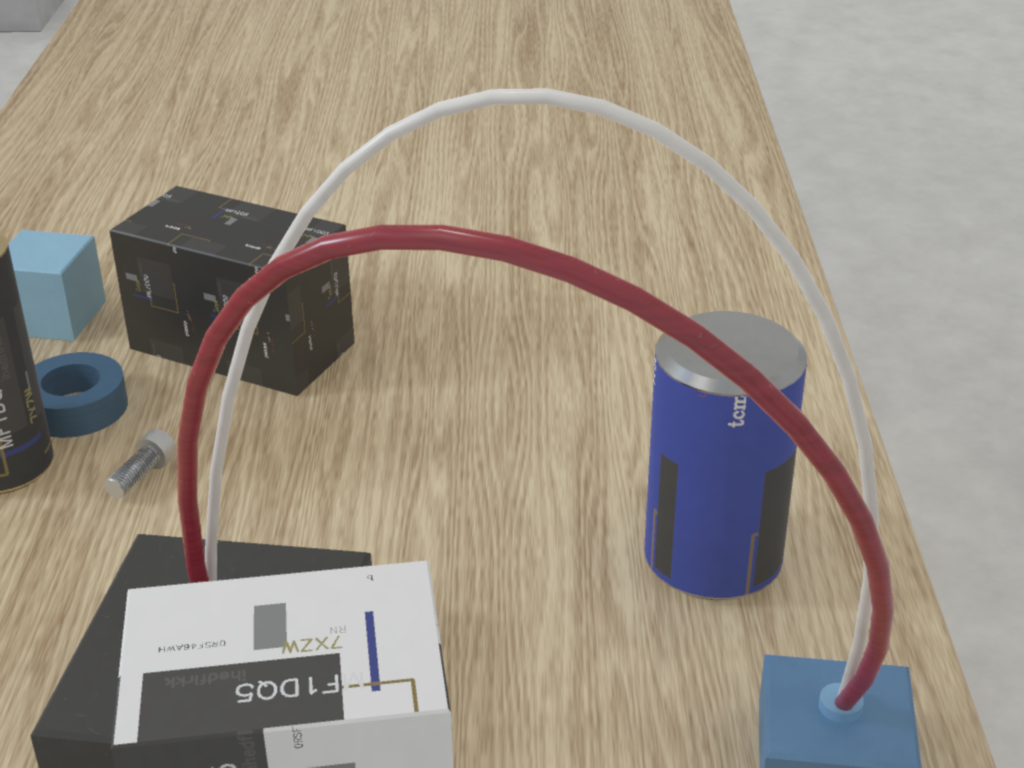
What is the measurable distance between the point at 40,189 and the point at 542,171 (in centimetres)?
35.7

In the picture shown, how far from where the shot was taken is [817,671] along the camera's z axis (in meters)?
0.615

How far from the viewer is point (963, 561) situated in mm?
1701

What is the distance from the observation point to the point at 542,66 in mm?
1247

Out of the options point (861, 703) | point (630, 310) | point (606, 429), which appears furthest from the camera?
point (606, 429)

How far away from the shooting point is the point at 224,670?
435 millimetres

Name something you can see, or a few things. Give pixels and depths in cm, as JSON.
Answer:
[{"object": "cube", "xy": [57, 282], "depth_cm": 86.8}, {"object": "box", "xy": [205, 266], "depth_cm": 81.9}]

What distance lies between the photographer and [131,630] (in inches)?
17.71

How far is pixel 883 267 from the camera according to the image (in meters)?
2.269

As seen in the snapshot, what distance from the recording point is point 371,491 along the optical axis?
30.22 inches

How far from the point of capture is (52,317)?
882 millimetres

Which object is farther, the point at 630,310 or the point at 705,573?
the point at 705,573

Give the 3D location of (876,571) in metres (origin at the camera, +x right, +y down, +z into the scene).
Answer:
(0.117, 0.060, 0.481)

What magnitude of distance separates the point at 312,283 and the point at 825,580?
1.047ft

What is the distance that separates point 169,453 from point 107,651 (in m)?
0.182

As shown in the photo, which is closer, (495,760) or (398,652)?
(398,652)

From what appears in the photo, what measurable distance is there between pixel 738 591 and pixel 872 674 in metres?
0.144

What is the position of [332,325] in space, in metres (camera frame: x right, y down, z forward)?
(-0.103, -0.033, 0.856)
